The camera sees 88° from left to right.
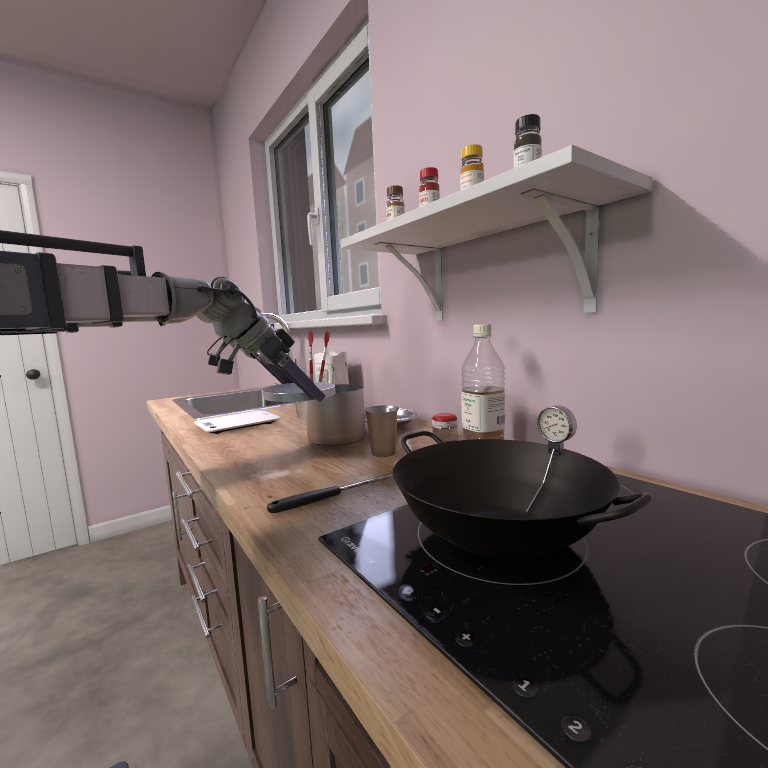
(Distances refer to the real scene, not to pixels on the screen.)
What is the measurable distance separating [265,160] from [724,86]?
2094 mm

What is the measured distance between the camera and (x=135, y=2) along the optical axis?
66.62 inches

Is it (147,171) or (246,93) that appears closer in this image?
(246,93)

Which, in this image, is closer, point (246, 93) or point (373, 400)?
point (373, 400)

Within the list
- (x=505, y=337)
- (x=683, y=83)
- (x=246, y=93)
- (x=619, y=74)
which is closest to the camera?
(x=683, y=83)

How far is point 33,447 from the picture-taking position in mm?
2184

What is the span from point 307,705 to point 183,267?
2573mm

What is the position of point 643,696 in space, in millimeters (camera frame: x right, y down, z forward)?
(189, 228, 291)

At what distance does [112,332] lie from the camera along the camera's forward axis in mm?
2341

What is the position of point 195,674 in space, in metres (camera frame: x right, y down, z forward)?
(-0.669, 1.031, 1.412)

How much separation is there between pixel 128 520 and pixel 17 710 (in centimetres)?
124.0

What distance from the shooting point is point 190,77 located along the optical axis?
2.20 metres

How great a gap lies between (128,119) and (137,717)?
9.394 feet

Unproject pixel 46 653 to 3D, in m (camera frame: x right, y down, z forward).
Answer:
(-1.304, 1.041, 1.538)

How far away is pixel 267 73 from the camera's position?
1.80 m

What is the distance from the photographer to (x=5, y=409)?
210.4 cm

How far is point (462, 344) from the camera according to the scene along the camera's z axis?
1.02m

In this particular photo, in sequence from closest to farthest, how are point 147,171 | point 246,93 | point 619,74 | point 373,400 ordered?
1. point 619,74
2. point 373,400
3. point 246,93
4. point 147,171

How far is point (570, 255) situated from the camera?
2.319 feet

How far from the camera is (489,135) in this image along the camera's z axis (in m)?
0.89

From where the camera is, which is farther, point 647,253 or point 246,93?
point 246,93

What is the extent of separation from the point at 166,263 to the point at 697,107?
2633 millimetres

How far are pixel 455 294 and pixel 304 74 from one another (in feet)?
4.12
